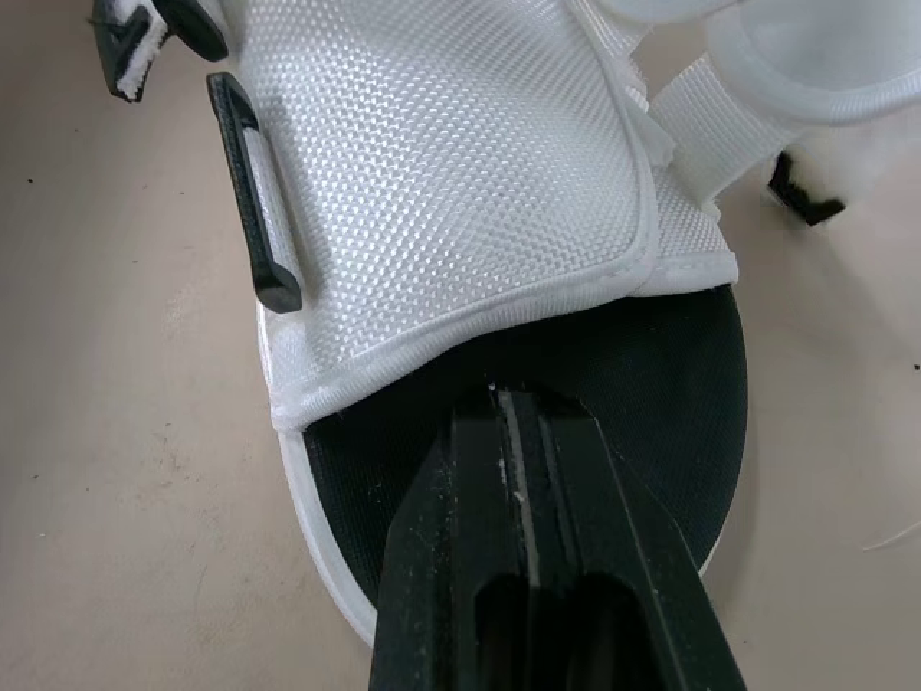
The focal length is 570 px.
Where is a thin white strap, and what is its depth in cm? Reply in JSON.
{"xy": [721, 136], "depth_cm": 10.9}
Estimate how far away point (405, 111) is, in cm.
9.0
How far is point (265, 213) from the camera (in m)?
0.082
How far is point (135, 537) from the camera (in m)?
0.098
